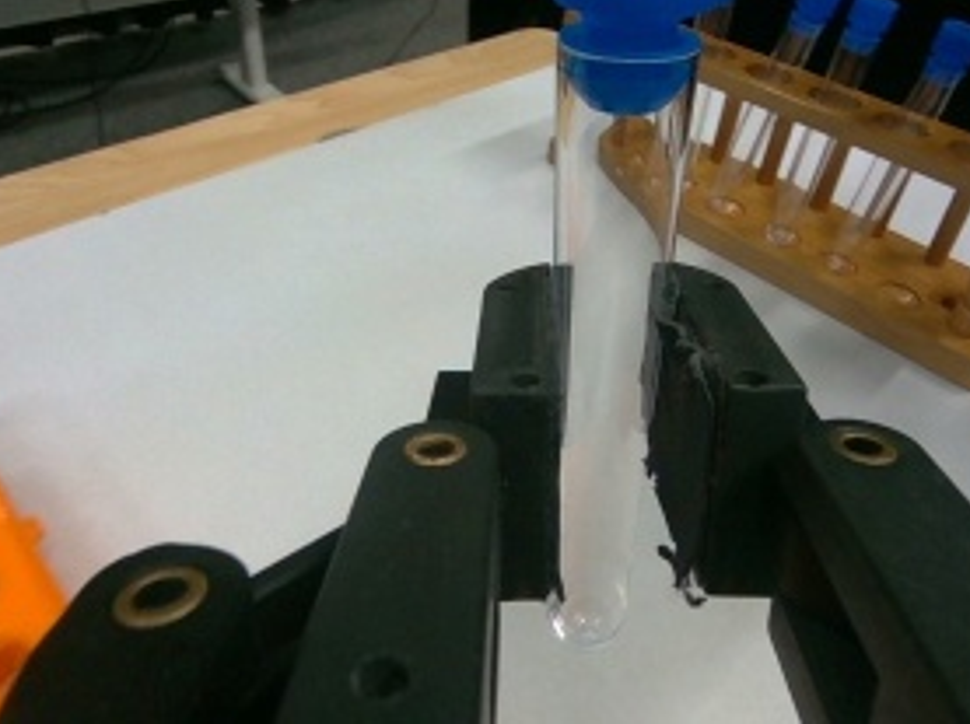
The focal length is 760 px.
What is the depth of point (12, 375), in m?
0.27
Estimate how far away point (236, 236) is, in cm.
35.0
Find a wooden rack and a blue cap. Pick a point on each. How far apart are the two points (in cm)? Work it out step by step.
Wooden rack: at (943, 309), depth ≈ 32.9 cm
Blue cap: at (873, 8), depth ≈ 29.6 cm
Difference across the image ≈ 12.6 cm
Depth difference = 32.9 − 29.6 = 3.3 cm
Distance = √(difference across the image² + depth difference²) = √(12.6² + 3.3²) = 13.0 cm
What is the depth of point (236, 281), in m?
0.33
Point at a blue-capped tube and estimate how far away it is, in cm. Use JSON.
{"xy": [957, 47], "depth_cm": 27.7}
